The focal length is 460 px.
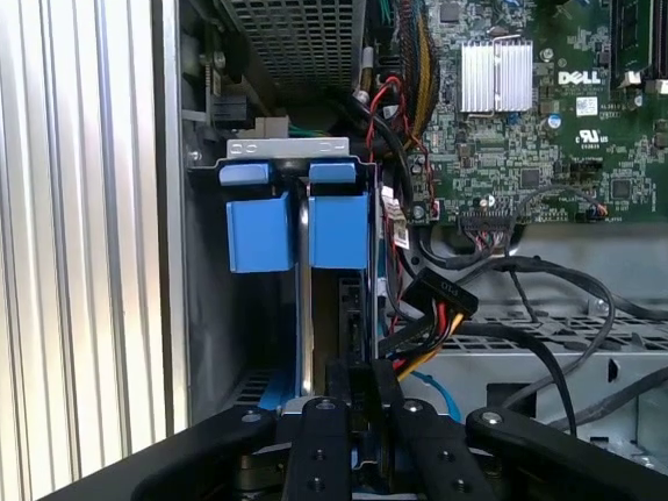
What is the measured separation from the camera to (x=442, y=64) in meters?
0.295

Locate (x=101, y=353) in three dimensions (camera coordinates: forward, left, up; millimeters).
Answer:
(341, 175, -78)

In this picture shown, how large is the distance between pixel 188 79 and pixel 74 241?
0.218 m

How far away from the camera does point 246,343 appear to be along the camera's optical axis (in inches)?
10.24

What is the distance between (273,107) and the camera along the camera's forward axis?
0.902 ft

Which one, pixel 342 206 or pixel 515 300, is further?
pixel 515 300

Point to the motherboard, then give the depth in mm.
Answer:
(534, 102), 295 mm

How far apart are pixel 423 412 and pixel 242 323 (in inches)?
6.00

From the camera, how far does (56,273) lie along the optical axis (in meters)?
0.338

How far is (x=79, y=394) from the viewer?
344 mm

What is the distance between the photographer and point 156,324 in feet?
1.106

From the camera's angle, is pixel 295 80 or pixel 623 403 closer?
pixel 623 403

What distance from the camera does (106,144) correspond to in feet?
1.076

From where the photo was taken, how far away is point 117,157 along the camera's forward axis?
0.328 meters

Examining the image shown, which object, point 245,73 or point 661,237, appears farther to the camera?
point 661,237

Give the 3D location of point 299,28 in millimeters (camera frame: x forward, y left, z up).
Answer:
(191, 15, 93)

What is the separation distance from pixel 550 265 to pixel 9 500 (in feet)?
1.420

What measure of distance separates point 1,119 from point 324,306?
0.310m
